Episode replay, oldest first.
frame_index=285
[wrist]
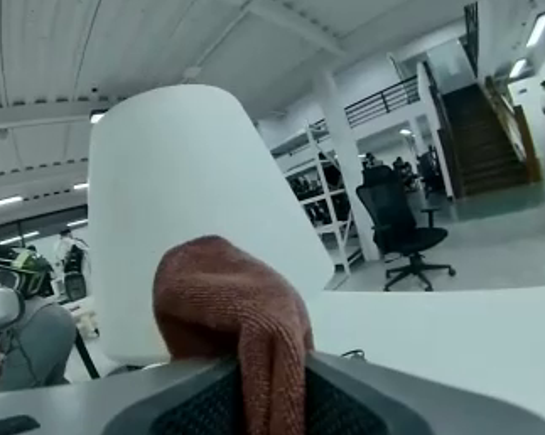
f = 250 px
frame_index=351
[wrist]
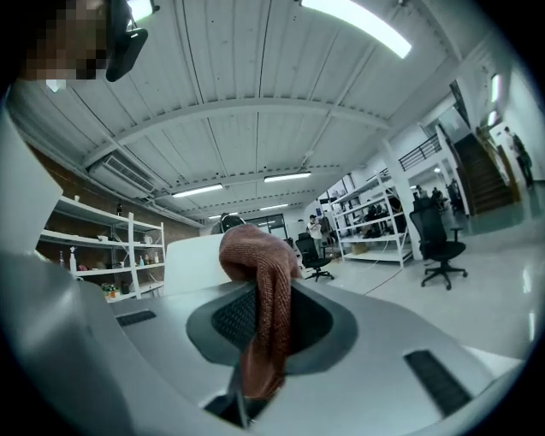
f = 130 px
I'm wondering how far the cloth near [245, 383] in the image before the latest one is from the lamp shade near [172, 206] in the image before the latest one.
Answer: roughly 0.3 ft
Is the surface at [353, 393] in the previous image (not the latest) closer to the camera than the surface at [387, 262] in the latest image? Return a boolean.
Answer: true
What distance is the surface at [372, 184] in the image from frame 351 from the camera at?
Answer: roughly 8.3 ft
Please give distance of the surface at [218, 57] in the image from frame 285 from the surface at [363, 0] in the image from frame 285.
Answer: roughly 5.8 ft
